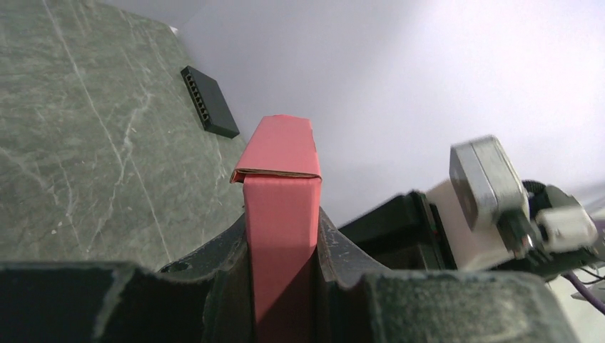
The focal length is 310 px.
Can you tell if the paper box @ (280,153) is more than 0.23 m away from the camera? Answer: No.
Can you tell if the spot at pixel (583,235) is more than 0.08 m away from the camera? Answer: Yes.
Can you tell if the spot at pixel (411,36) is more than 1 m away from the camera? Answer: No.
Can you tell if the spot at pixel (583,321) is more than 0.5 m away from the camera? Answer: Yes.
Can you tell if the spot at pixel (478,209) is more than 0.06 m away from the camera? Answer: Yes.
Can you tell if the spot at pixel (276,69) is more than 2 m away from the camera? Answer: No.
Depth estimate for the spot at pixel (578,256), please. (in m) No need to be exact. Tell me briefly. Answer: 0.19 m.
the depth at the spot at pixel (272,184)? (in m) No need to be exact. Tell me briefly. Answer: About 0.09 m from the camera.
